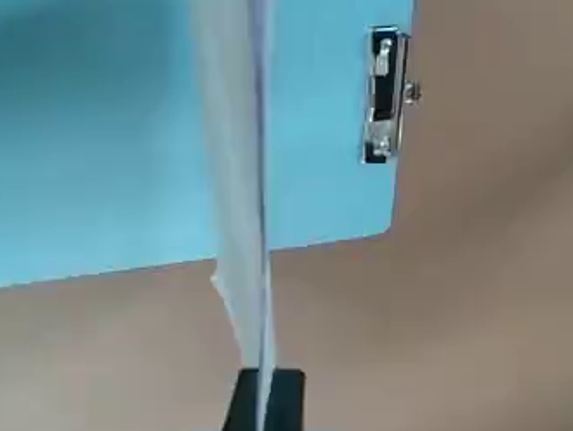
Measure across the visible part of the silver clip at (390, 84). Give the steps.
Real span ≈ 9.7 cm
Edge pixels: (386, 162), (394, 26)
Apparent span = √((394 − 386)² + (162 − 26)²) = 136 px
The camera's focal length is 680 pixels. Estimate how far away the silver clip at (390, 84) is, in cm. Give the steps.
Distance from the camera = focal length × real span ÷ apparent span = 680 × 9.7 ÷ 136 = 48.5 cm
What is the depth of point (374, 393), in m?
0.598
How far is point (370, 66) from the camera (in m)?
0.455
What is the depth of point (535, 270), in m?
0.594
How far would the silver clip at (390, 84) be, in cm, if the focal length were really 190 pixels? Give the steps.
Distance from the camera = focal length × real span ÷ apparent span = 190 × 9.7 ÷ 136 = 13.6 cm
